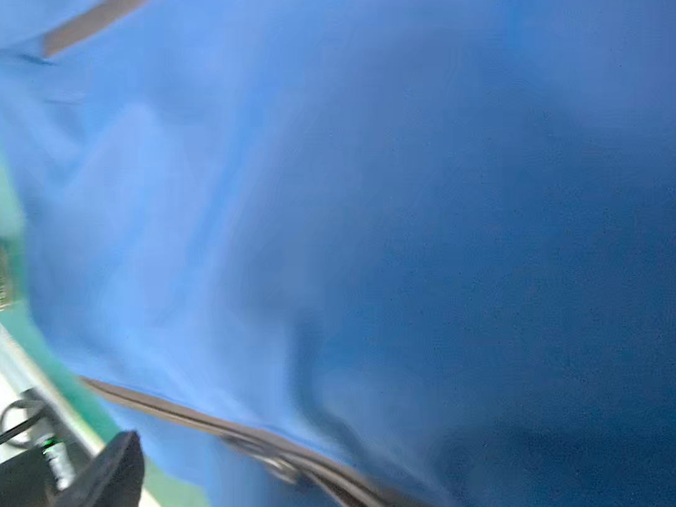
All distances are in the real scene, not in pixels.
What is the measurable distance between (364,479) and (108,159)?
125 mm

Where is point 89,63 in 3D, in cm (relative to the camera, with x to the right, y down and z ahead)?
(-9.1, -6.5, 13.7)

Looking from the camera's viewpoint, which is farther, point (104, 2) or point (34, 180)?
point (34, 180)

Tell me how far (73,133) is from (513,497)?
0.175m

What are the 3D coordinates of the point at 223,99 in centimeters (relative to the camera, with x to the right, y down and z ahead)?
(-3.0, -3.8, 10.3)

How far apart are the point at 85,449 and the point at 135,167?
296mm

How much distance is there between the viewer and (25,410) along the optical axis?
1.214 ft

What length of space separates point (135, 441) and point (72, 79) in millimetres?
129

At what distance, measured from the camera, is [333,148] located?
9.2 centimetres

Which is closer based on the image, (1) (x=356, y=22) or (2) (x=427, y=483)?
(1) (x=356, y=22)

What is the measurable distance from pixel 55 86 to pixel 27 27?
0.089 ft

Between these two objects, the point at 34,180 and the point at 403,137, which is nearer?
the point at 403,137

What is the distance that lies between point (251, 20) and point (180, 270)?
7.3cm

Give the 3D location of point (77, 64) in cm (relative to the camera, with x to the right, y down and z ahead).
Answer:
(-9.8, -6.7, 14.1)

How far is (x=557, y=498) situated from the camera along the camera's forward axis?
9.3 centimetres

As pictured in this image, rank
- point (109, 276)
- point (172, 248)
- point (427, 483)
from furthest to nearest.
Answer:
point (109, 276) → point (172, 248) → point (427, 483)

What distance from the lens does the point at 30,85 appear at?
161 mm

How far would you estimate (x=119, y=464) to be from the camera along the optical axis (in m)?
0.083

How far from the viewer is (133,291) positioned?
0.494 feet

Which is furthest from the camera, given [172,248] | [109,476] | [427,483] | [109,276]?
[109,276]

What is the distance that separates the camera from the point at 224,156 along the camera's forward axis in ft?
0.349

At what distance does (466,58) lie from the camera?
75mm

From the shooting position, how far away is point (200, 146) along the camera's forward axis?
11.1 cm
